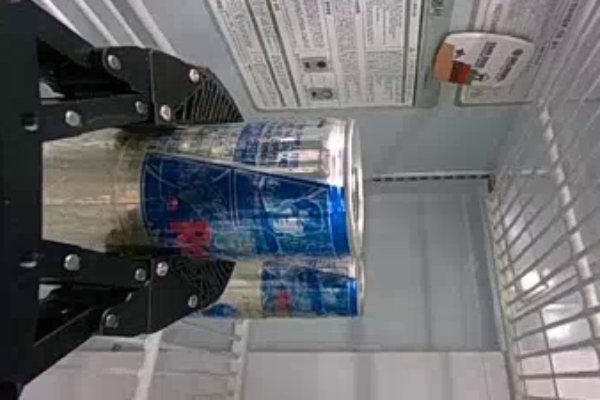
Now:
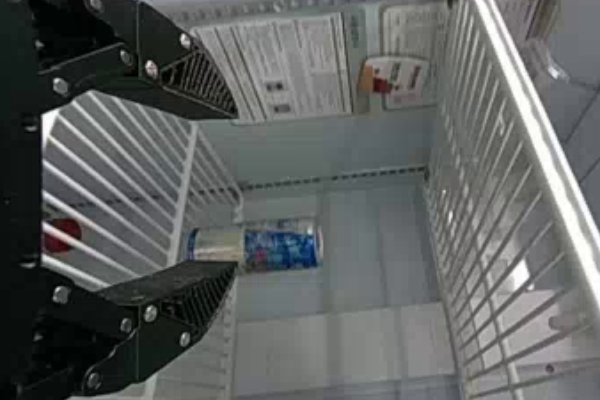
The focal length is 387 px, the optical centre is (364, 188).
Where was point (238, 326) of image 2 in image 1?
[248, 356]
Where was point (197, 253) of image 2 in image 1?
hidden
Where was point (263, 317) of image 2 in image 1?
[280, 344]
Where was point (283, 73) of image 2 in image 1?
[328, 48]
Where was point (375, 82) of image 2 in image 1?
[454, 67]
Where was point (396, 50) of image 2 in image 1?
[493, 25]
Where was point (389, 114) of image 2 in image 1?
[461, 111]
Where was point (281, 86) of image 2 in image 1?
[324, 64]
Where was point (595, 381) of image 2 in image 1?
out of view
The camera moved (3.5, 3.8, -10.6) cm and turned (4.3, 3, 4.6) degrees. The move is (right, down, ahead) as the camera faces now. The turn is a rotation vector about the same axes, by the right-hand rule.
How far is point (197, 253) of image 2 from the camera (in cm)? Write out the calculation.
Match in image 1: hidden, so can't triangulate
Depth by eye ≈ 36.7 cm
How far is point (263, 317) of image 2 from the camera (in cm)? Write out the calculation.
Match in image 1: (280, 344)
Lens distortion: small
Without the rotation = (280, 344) rotated by (-4.3, -3, -4.6) degrees = (270, 389)
Parallax in y = 389 − 317 = 72 px
Pixels from centre = 389 − 188 = 201 px
Depth = (focal length × move down − pixels from centre × move ahead) ÷ parallax = (387 × 3.8 − 201 × (-10.6)) ÷ 72 = (1470.6 − (-2130.6)) ÷ 72 = 3601.2 ÷ 72 = 50.0 cm
